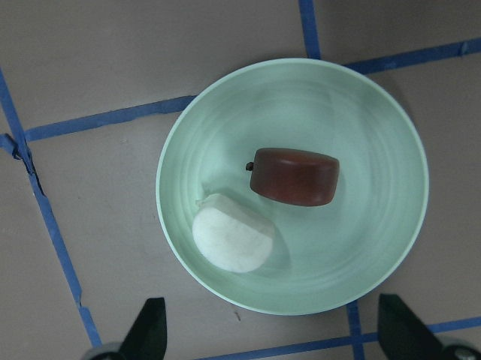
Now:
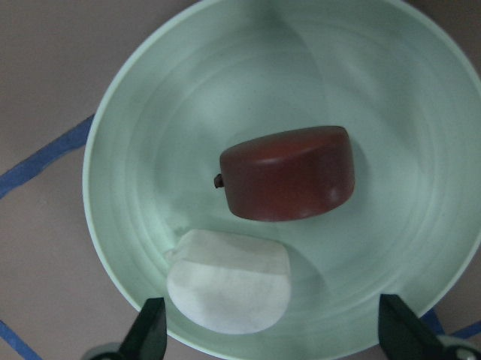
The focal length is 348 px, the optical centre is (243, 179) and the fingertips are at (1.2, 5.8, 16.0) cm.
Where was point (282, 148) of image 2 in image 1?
[298, 158]
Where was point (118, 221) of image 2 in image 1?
[172, 170]
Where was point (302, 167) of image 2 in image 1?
[306, 172]
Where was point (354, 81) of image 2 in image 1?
[354, 134]
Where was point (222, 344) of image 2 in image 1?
[210, 280]
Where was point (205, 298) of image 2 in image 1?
[216, 235]
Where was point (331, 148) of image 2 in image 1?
[327, 168]
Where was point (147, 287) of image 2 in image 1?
[174, 222]
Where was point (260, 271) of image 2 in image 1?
[257, 230]
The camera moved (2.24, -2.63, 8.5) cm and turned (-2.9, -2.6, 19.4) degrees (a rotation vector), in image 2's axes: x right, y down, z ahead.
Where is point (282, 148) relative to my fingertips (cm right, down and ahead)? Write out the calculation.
Same point in image 1: (298, 158)
Lens distortion: small
Corrected for the turn = (298, 158) rotated by (2.9, 2.6, -19.4) degrees = (301, 120)
Parallax in y = 120 - 148 = -28 px
Pixels from centre = 120 - 179 = -59 px
Depth = (focal length × move down - pixels from centre × move ahead) / parallax = (348 × (-2.63) - (-59) × 8.5) / (-28) = (-915.24 - (-501.5)) / (-28) = -413.74 / (-28) = 14.8 cm
Right of the camera = (x - centre x) × depth / focal length = (282 - 243) × 14.8 / 348 = 1.7 cm
Down from the camera = (y - centre y) × depth / focal length = (148 - 179) × 14.8 / 348 = -1.3 cm
From the fingertips = (right, down, depth) - fingertips = (1.7, -1.3, 14.8) - (1.2, 5.8, 16.0) = (0.5, -7.1, -1.2) cm
If I closed now, would that point be between the fingertips? no
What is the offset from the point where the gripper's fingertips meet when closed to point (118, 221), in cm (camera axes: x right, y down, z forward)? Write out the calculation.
Same point in image 1: (172, 170)
Lens distortion: small
Corrected for the turn = (172, 170) rotated by (2.9, 2.6, -19.4) degrees = (186, 174)
Parallax in x = 186 - 118 = 68 px
Pixels from centre = 186 - 243 = -57 px
Depth = (focal length × move right - pixels from centre × move ahead) / parallax = (348 × 2.24 - (-57) × 8.5) / 68 = (779.52 - (-484.5)) / 68 = 1264.02 / 68 = 18.6 cm
Right of the camera = (x - centre x) × depth / focal length = (118 - 243) × 18.6 / 348 = -6.7 cm
Down from the camera = (y - centre y) × depth / focal length = (221 - 179) × 18.6 / 348 = 2.2 cm
From the fingertips = (right, down, depth) - fingertips = (-6.7, 2.2, 18.6) - (1.2, 5.8, 16.0) = (-7.9, -3.6, 2.6) cm
If I closed now, would that point be between the fingertips? no
